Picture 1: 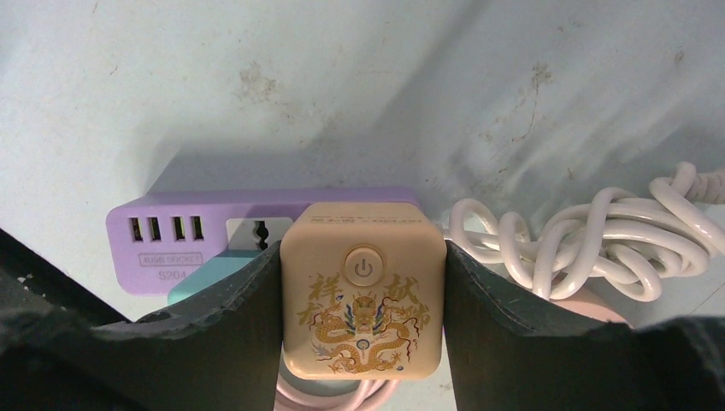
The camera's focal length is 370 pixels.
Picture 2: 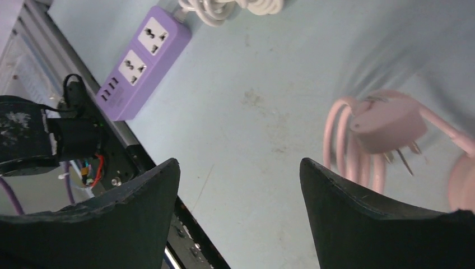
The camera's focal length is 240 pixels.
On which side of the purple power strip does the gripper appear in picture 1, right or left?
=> right
